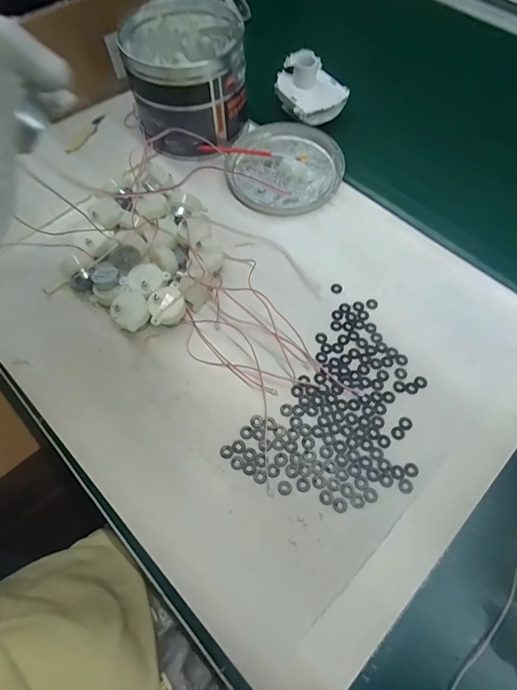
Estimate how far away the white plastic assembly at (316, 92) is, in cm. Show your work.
Edge pixels: (284, 60), (337, 116)
Real span ≈ 9.3 cm
Span in pixels = sqrt((337 - 284)^2 + (116 - 60)^2) = 77 px
Focal length ≈ 390 px
Distance from the camera = focal length * real span / span in pixels = 390 * 9.3 / 77 = 47.1 cm
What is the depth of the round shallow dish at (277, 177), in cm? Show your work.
Edge pixels: (224, 169), (345, 169)
Real span ≈ 13.7 cm
Span in pixels = 345 - 224 = 121 px
Distance from the camera = focal length * real span / span in pixels = 390 * 13.7 / 121 = 44.2 cm
